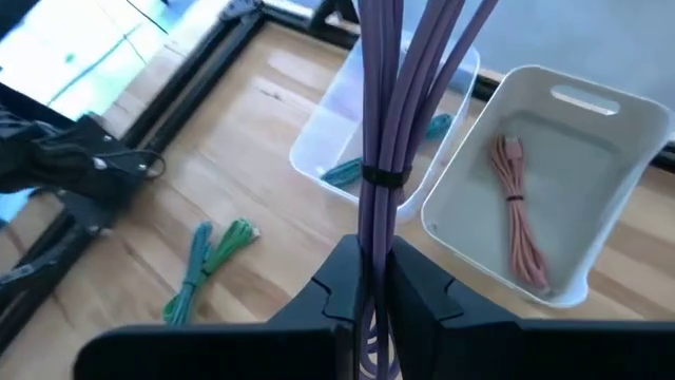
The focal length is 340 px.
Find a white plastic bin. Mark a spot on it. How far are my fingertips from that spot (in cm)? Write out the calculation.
Where the fingertips would meet: at (376, 248), depth ≈ 10.9 cm
White plastic bin: at (592, 130), depth ≈ 33.8 cm
Forward = object depth - fingertip depth = 33.8 - 10.9 = 22.9 cm
Right of the fingertips ≈ 23.8 cm
Down from the fingertips ≈ -7.8 cm
Distance = √(forward² + right² + down²) = √(22.9² + 23.8² + (-7.8)²) = 33.9 cm
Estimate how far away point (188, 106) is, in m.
0.533
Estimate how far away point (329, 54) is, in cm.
50.6
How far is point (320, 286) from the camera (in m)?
0.071
